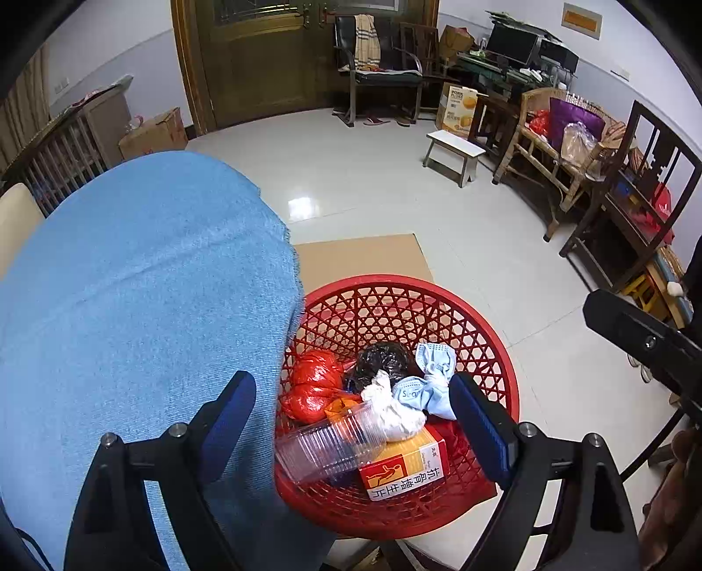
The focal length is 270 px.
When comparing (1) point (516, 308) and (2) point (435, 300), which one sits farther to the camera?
(1) point (516, 308)

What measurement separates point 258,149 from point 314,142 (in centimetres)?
39.0

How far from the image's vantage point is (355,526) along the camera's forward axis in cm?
14.8

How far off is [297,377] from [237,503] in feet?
0.452

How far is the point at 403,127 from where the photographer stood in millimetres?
1778

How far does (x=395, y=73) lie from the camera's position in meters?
1.400

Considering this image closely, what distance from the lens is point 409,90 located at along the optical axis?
69.93 inches

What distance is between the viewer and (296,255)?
259 mm

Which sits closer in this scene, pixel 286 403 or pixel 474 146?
pixel 286 403

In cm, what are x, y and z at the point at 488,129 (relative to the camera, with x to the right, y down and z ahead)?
(103.0, -126.7, 149.3)

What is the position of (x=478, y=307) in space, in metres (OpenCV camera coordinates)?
(0.478, 0.020, 0.915)

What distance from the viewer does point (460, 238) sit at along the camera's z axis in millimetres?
1103

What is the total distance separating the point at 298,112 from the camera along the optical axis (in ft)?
6.498

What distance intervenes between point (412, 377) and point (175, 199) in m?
0.356

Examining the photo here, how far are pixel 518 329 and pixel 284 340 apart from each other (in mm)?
961

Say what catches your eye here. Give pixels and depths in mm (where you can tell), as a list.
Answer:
- clear plastic clamshell box (329, 444)
- white stool (456, 147): 1188 mm
- blue-covered table (132, 286): 203 mm
- orange medicine box (404, 470): 207 mm
- red plastic basket (483, 338): 252 mm
- blue face mask (435, 374): 250 mm

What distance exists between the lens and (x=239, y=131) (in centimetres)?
180.2

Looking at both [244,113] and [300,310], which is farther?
[244,113]
